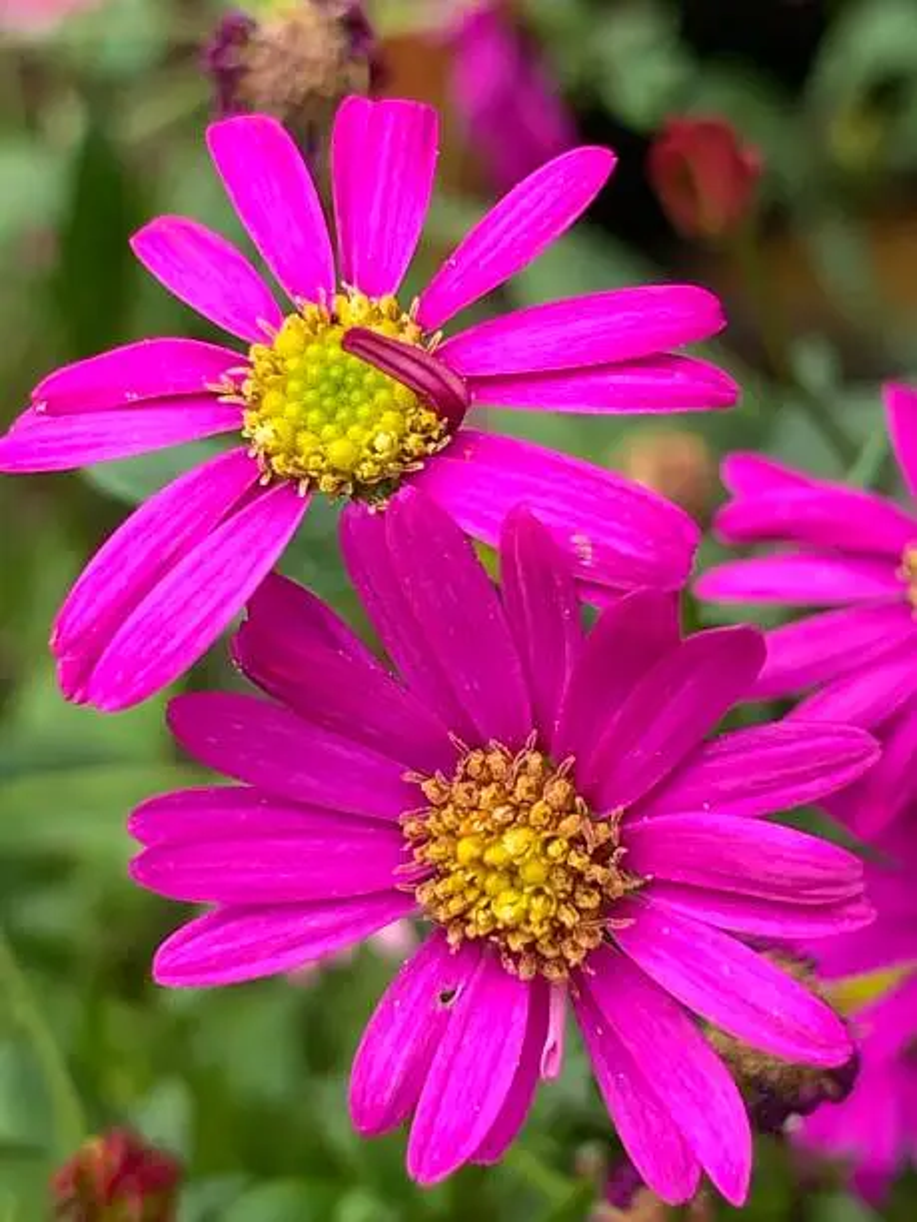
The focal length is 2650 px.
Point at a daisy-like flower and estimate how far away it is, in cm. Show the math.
Pixel: (514, 843)
Opposite edges: (238, 657), (850, 1053)
Apparent size = √((850 - 238)² + (1053 - 657)²) = 729 px
Actual size ≈ 3.3 cm
Distance from the camera = focal length × actual size / apparent size = 2650 × 3.3 / 729 = 12.0 cm
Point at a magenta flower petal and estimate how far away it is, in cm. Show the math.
Pixel: (586, 330)
Opposite edges: (440, 354), (722, 308)
Apparent size = √((722 - 440)² + (354 - 308)²) = 286 px
Actual size ≈ 1.3 cm
Distance from the camera = focal length × actual size / apparent size = 2650 × 1.3 / 286 = 12.0 cm
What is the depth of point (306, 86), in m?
0.145
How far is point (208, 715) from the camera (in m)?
0.118
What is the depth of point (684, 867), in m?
0.119
